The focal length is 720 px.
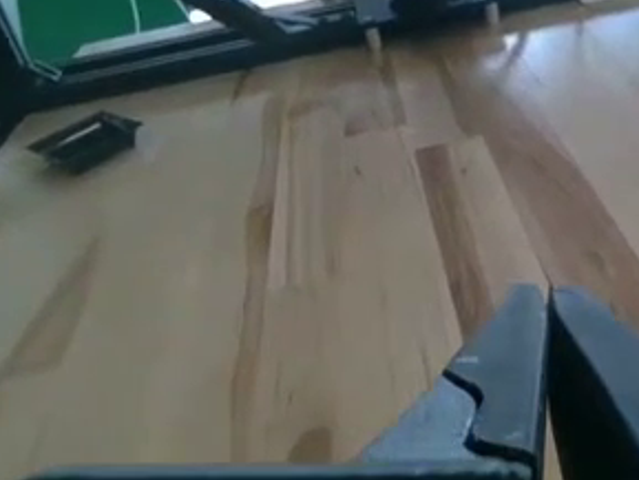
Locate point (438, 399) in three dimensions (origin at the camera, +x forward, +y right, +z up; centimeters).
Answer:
(7.0, 1.2, -1.5)

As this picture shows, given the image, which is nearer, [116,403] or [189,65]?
[116,403]

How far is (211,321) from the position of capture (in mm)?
363

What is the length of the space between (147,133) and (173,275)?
0.688ft

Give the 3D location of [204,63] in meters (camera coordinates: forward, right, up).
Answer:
(0.659, -0.097, 0.156)

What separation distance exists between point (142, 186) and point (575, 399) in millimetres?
452

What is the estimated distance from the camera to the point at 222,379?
0.328 meters

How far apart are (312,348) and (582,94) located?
26.5 cm

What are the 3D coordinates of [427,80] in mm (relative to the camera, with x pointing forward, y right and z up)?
(539, 82, 122)

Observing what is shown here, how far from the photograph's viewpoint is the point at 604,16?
0.569 metres

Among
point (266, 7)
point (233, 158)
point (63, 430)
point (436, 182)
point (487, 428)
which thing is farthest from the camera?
point (266, 7)

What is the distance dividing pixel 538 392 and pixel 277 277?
31.4 cm

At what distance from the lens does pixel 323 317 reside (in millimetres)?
342

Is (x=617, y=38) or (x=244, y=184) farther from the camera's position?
(x=617, y=38)

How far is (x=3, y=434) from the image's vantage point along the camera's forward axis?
338 mm

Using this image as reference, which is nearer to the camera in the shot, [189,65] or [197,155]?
[197,155]

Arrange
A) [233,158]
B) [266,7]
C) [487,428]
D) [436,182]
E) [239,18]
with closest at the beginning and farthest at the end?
[487,428], [436,182], [233,158], [239,18], [266,7]

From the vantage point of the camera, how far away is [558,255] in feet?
1.081

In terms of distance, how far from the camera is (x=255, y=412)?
12.05 inches

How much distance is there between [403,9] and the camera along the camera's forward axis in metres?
0.623

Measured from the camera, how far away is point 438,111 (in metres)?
0.490

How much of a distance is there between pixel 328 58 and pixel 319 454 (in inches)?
16.80
